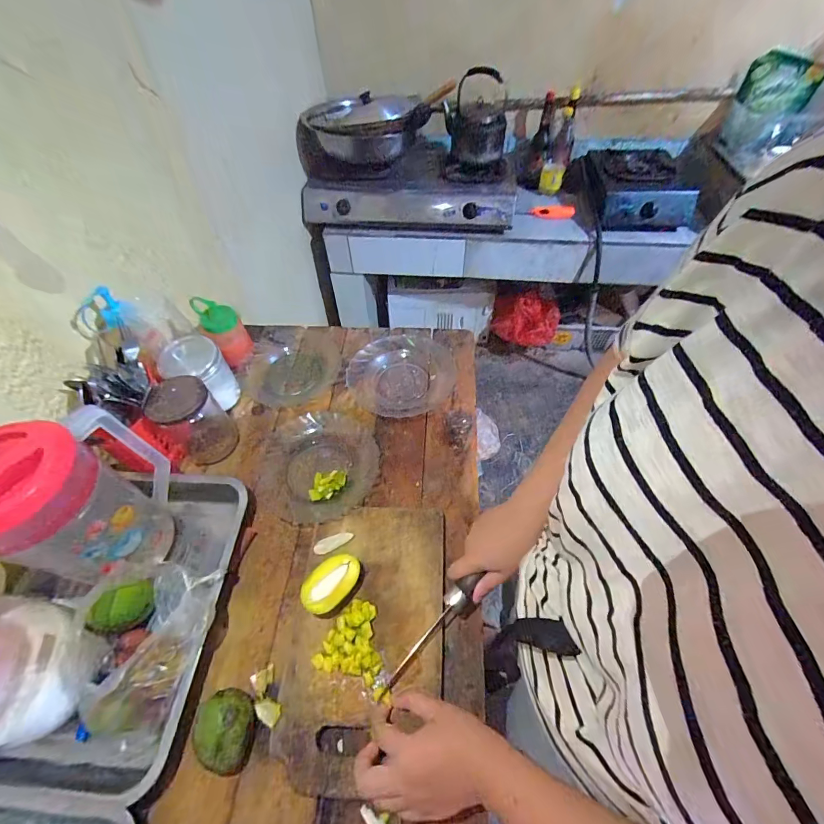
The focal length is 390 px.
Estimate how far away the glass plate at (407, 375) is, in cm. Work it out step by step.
Edges: (345, 375), (455, 375)
Physical size ≈ 19.8 cm
Size in pixels = 455 - 345 = 110 px
Distance from the camera = focal length * physical size / size in pixels = 390 * 19.8 / 110 = 70.2 cm
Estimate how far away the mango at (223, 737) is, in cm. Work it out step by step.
Edges: (225, 688), (225, 776)
Physical size ≈ 9.2 cm
Size in pixels = 776 - 688 = 88 px
Distance from the camera = focal length * physical size / size in pixels = 390 * 9.2 / 88 = 40.8 cm
